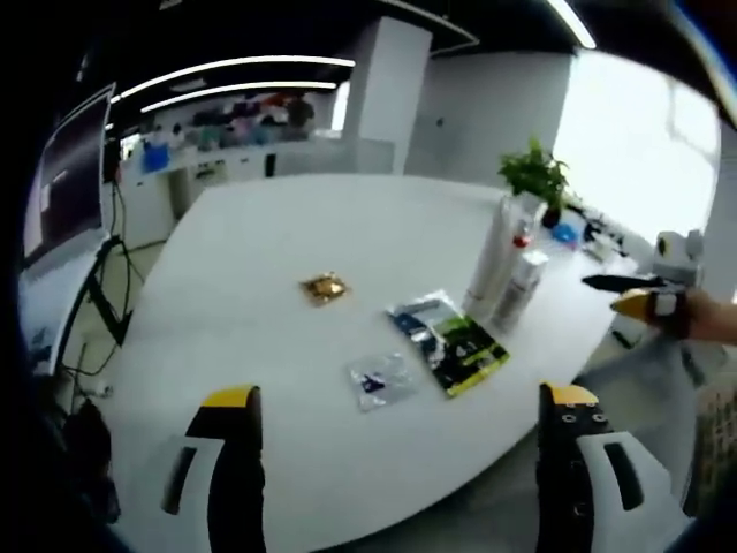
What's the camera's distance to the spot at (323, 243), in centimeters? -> Around 47.6 centimeters.
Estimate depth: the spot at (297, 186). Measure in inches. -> The depth is 32.2 inches.
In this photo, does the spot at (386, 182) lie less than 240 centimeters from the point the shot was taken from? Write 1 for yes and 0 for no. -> 1
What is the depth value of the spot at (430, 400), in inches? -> The spot at (430, 400) sits about 9.4 inches away.
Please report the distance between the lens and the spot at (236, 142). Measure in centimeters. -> Looks like 313.8 centimeters.
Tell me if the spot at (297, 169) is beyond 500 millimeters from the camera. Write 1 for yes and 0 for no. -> 1
